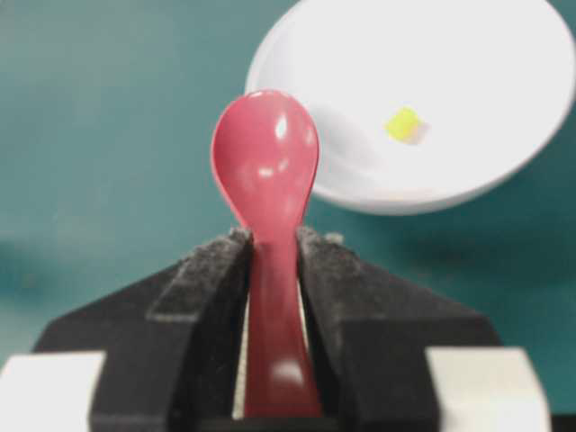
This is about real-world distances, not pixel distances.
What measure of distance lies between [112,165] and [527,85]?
253 millimetres

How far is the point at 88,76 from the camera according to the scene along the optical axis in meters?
0.434

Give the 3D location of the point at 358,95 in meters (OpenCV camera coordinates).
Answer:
(0.043, -0.074, 0.336)

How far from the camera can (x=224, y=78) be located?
0.402 meters

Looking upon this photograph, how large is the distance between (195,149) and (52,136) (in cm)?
11.2

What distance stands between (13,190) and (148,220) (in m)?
0.107

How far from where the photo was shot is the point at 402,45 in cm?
34.1

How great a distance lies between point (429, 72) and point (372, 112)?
1.72 inches

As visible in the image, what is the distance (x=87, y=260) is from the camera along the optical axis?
350 millimetres

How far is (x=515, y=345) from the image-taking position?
0.274 m

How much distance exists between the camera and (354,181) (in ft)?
0.980

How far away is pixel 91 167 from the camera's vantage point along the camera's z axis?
15.24 inches

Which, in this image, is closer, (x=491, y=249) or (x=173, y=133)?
(x=491, y=249)

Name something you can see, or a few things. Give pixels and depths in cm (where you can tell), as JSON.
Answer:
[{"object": "bowl", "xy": [297, 54], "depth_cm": 31.9}, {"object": "spoon", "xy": [267, 175]}]

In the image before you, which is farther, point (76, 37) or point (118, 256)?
point (76, 37)

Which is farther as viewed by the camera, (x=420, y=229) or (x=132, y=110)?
(x=132, y=110)

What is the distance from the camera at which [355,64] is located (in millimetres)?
337

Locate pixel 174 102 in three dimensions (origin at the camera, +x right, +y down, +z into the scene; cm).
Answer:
(-7.6, -8.4, 40.1)
